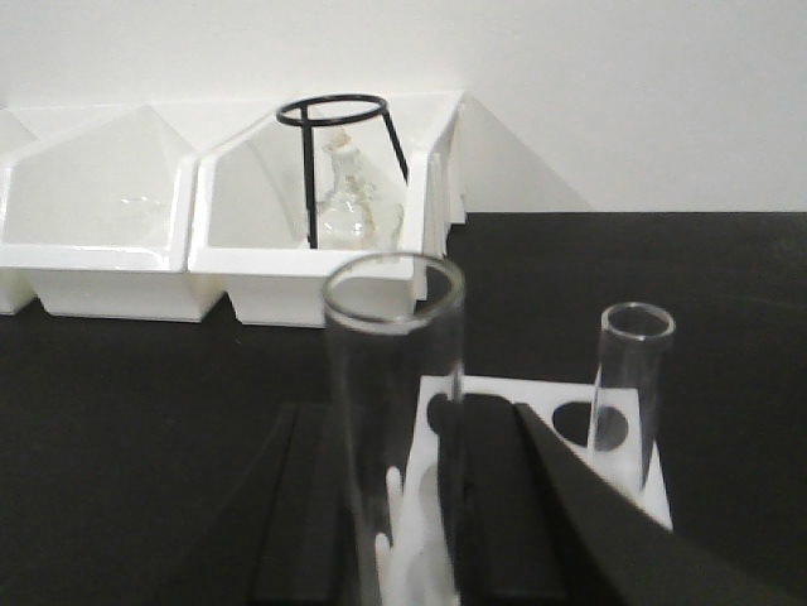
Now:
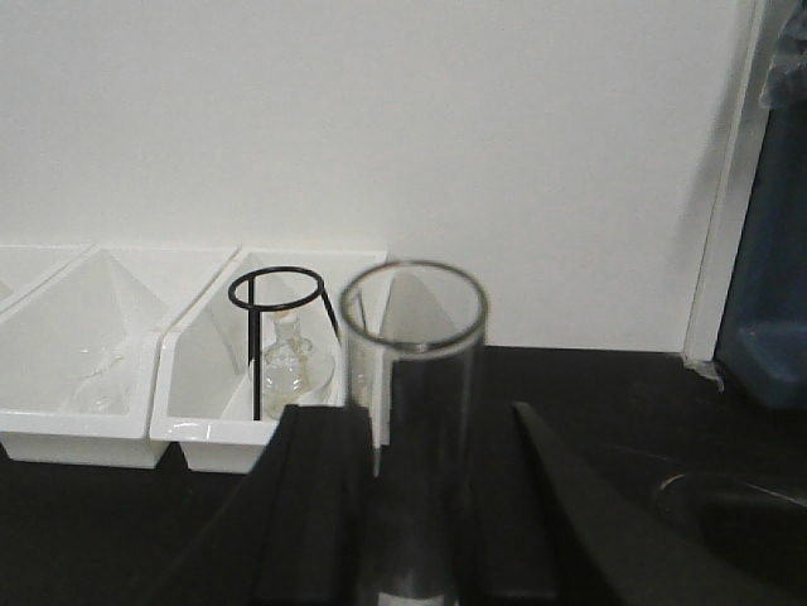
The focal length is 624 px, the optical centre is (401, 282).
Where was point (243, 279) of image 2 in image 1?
[295, 106]
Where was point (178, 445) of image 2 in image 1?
[226, 295]
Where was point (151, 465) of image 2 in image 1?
[196, 318]
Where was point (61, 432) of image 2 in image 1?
[90, 268]
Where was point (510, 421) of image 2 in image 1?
on the gripper
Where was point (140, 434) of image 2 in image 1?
[178, 267]
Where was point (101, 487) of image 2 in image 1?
[140, 338]
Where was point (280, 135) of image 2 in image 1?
out of view
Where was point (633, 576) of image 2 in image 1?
on the gripper
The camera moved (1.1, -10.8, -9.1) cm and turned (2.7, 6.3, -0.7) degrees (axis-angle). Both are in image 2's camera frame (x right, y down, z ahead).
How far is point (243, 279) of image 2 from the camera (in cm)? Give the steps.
In image 1: (295, 106)
Lens distortion: small
With the camera's turn undone = (295, 106) rotated by (-2.7, -6.3, 0.7) degrees = (227, 132)
Parallax in y = 132 - 279 = -147 px
Pixels from centre = 132 - 282 = -150 px
Depth = (focal length * move down - pixels from centre * move ahead) / parallax = (624 * (-10.8) - (-150) * (-9.1)) / (-147) = (-6739.2 - 1365) / (-147) = -8104.2 / (-147) = 55.1 cm
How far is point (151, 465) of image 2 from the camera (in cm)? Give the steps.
In image 1: (196, 318)
Lens distortion: small
With the camera's turn undone = (196, 318) rotated by (-2.7, -6.3, 0.7) degrees = (115, 347)
Parallax in y = 347 - 465 = -118 px
Pixels from centre = 347 - 282 = 65 px
Depth = (focal length * move down - pixels from centre * move ahead) / parallax = (624 * (-10.8) - 65 * (-9.1)) / (-118) = (-6739.2 - (-591.5)) / (-118) = -6147.7 / (-118) = 52.1 cm
